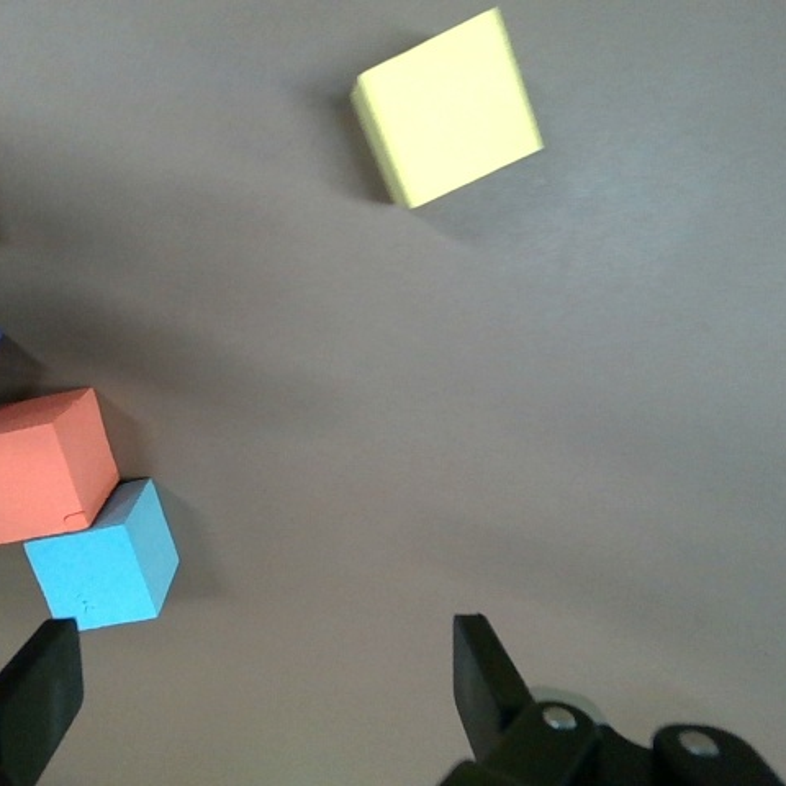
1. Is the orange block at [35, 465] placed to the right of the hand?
Nope
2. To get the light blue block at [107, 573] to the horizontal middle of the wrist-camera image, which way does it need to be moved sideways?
Right
